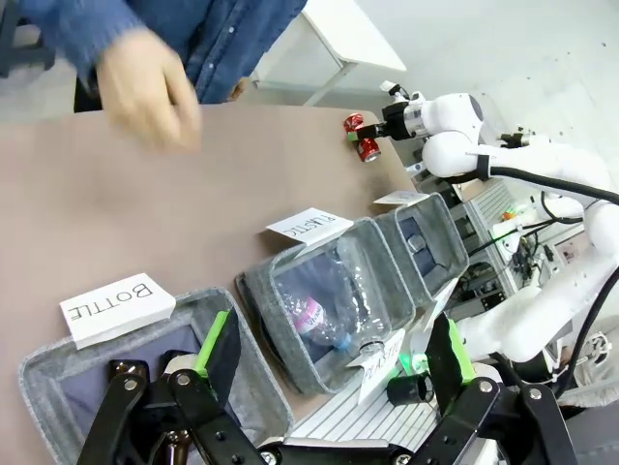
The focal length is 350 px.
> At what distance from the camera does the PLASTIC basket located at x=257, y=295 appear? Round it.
Roughly 51cm.
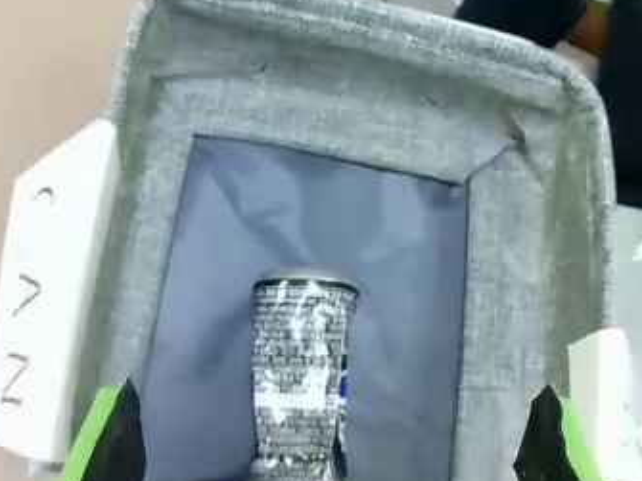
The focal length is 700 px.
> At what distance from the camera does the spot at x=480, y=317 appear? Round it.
Roughly 36cm.
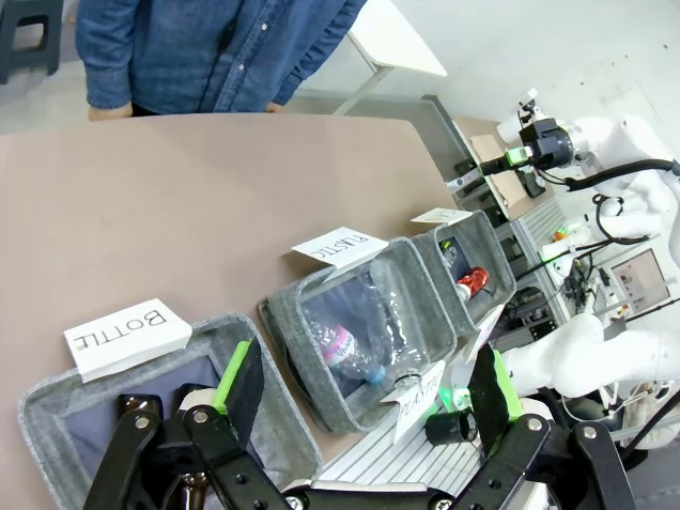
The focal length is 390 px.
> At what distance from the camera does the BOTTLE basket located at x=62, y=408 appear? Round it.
Roughly 33cm.
